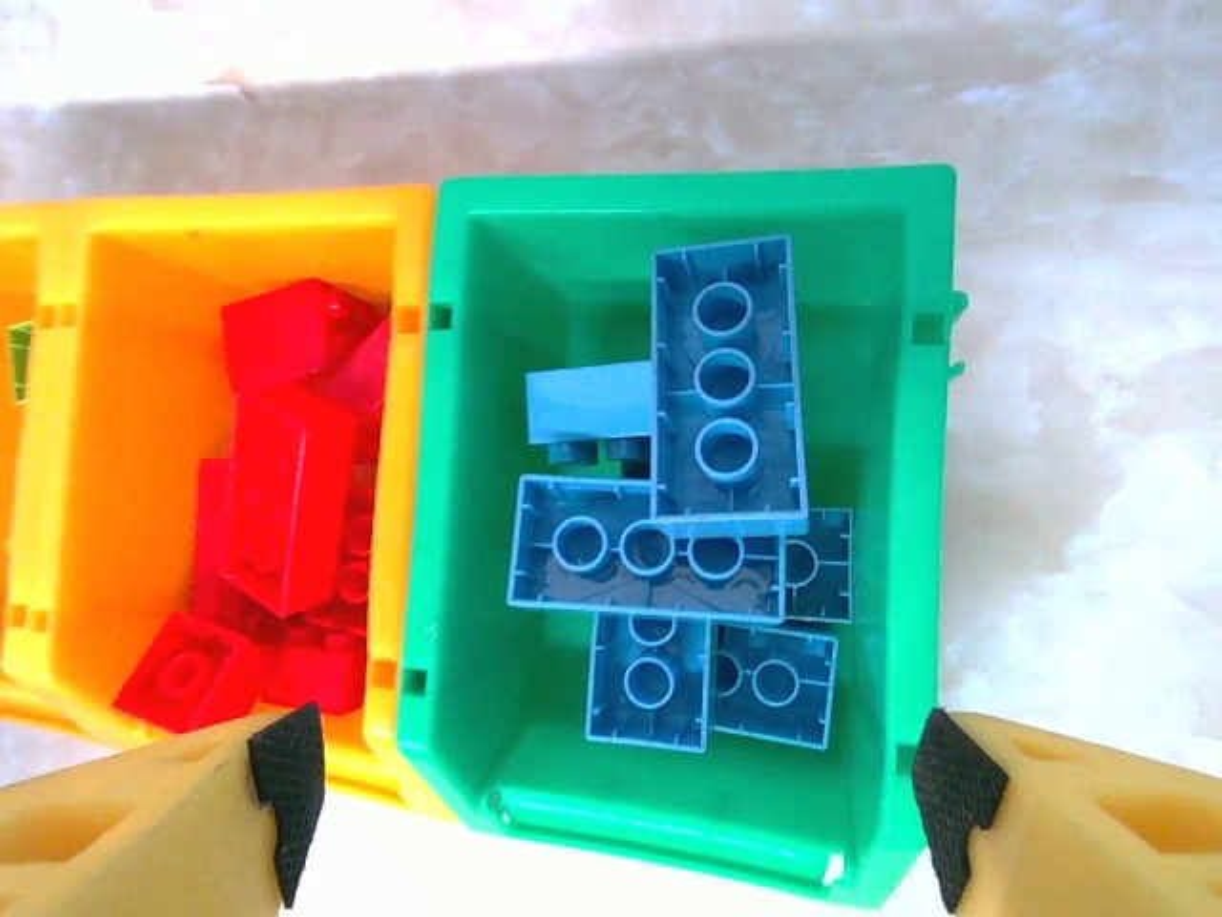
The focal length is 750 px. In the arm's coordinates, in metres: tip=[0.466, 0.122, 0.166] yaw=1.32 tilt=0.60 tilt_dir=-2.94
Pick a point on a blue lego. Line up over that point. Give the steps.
Blue lego: pixel (652, 692)
Where the gripper would land: (740, 623)
Error right in the picture ~ -0.022 m
Error up in the picture ~ -0.016 m
Picture right, in the arm's axes = (cos(yaw), sin(yaw)) = (cos(1.32), sin(1.32)) = (0.248, 0.969)
Picture up, in the arm's axes = (-sin(yaw), cos(yaw)) = (-0.969, 0.248)
Move = error right * picture right + error up * picture up = -0.022 * (0.248, 0.969) + (-0.016) * (-0.969, 0.248) = (0.010, -0.025) m
Goal = tip + move = (0.466, 0.122) + (0.010, -0.025) = (0.476, 0.097) m
Distance to move = sqrt(0.010**2 + (-0.025)**2) = 0.027 m
Lined up already (within 0.02 m)? 0.027 >= 0.02, so no
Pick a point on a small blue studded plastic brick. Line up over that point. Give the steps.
Small blue studded plastic brick: pixel (592, 553)
Where the gripper would land: (740, 623)
Error right in the picture ~ -0.029 m
Error up in the picture ~ 0.022 m
Picture right, in the arm's axes = (cos(yaw), sin(yaw)) = (cos(1.32), sin(1.32)) = (0.248, 0.969)
Picture up, in the arm's axes = (-sin(yaw), cos(yaw)) = (-0.969, 0.248)
Move = error right * picture right + error up * picture up = -0.029 * (0.248, 0.969) + 0.022 * (-0.969, 0.248) = (-0.029, -0.023) m
Goal = tip + move = (0.466, 0.122) + (-0.029, -0.023) = (0.437, 0.099) m
Distance to move = sqrt((-0.029)**2 + (-0.023)**2) = 0.037 m
Lined up already (within 0.02 m)? 0.037 >= 0.02, so no
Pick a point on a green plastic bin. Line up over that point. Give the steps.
Green plastic bin: pixel (541, 258)
Where the gripper would land: (740, 623)
Error right in the picture ~ -0.050 m
Error up in the picture ~ 0.104 m
Picture right, in the arm's axes = (cos(yaw), sin(yaw)) = (cos(1.32), sin(1.32)) = (0.248, 0.969)
Picture up, in the arm's axes = (-sin(yaw), cos(yaw)) = (-0.969, 0.248)
Move = error right * picture right + error up * picture up = -0.050 * (0.248, 0.969) + 0.104 * (-0.969, 0.248) = (-0.113, -0.023) m
Goal = tip + move = (0.466, 0.122) + (-0.113, -0.023) = (0.353, 0.099) m
Distance to move = sqrt((-0.113)**2 + (-0.023)**2) = 0.115 m
Lined up already (within 0.02 m)? 0.115 >= 0.02, so no
